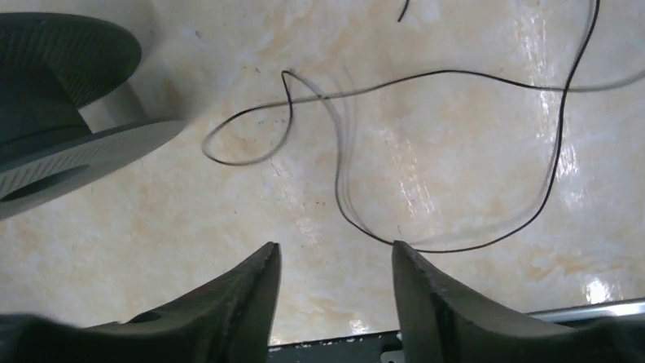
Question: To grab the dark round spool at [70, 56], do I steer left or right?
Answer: Left

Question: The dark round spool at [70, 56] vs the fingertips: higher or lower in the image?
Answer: Higher

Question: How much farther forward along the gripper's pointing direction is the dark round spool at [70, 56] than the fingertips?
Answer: 139 millimetres

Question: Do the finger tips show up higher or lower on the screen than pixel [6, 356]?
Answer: Higher

